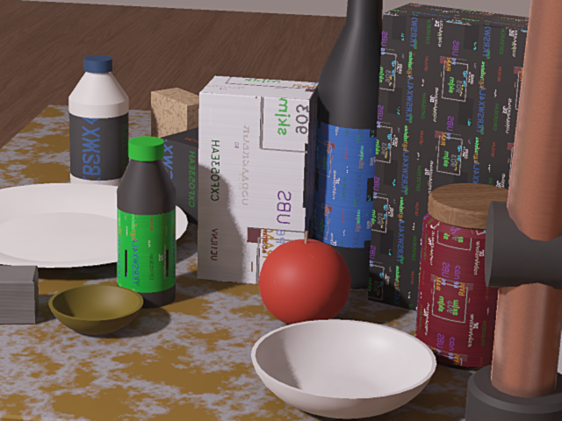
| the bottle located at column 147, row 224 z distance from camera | 116.8 centimetres. |
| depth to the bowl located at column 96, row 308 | 117.5 centimetres. |
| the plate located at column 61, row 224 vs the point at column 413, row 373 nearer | The point at column 413, row 373. |
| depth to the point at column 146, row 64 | 484.2 centimetres. |
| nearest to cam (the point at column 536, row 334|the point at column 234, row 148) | The point at column 536, row 334. |
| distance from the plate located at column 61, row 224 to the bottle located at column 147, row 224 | 23.3 centimetres. |
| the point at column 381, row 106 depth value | 116.6 centimetres. |
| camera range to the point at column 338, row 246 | 123.9 centimetres. |
